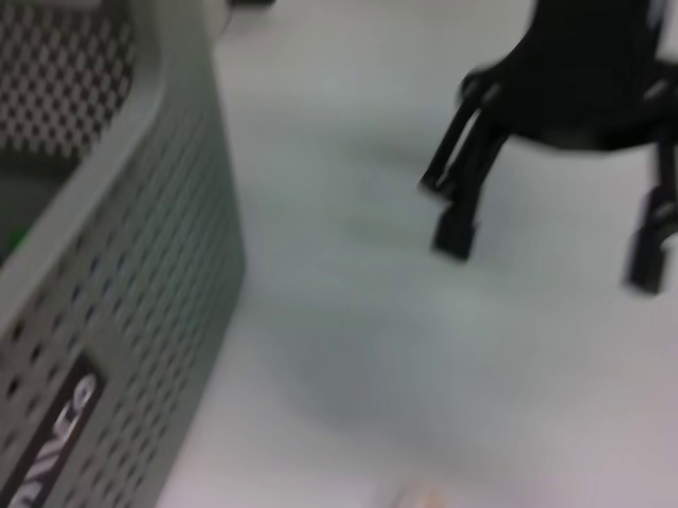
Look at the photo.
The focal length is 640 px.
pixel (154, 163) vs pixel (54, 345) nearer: Pixel (54, 345).
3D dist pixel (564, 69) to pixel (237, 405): 19.5 centimetres.
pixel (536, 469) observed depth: 27.0 centimetres.
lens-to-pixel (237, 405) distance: 29.1 centimetres.
